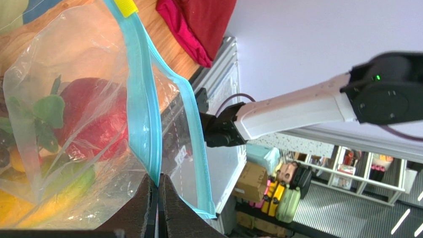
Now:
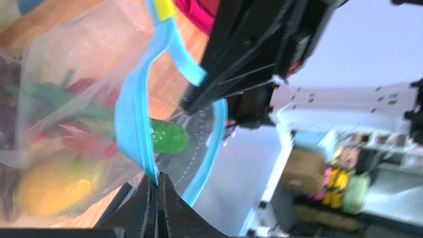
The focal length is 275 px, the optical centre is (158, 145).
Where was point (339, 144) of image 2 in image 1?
[281, 159]
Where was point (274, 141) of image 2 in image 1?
[232, 157]
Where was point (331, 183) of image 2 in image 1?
[270, 194]
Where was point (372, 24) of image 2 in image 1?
[330, 69]
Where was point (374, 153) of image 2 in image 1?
[308, 170]
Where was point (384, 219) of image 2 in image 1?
[309, 229]
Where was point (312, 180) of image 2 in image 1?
[255, 189]
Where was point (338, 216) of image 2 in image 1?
[271, 224]
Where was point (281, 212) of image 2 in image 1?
[226, 217]
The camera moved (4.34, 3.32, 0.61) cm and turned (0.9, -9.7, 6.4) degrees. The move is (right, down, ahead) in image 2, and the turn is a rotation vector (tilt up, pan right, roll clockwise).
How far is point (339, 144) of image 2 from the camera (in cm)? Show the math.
In image 1: (281, 159)
Lens distortion: small
Corrected for the turn = (281, 159) rotated by (-0.9, 9.7, -6.4) degrees = (343, 147)
Parallax in x = 343 - 339 = 4 px, too small to triangulate
Depth by eye ≈ 362.5 cm
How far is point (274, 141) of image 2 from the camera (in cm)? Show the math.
In image 1: (232, 157)
Lens distortion: small
Corrected for the turn = (232, 157) rotated by (-0.9, 9.7, -6.4) degrees = (286, 151)
Parallax in x = 286 - 274 = 12 px
Pixels from centre = 286 - 158 = 128 px
Depth = (focal length · move right - pixels from centre · move ahead) / parallax = (275 · 4.34 - 128 · 0.61) / 12 = (1193.5 - 78.08) / 12 = 1115.42 / 12 = 93.0 cm
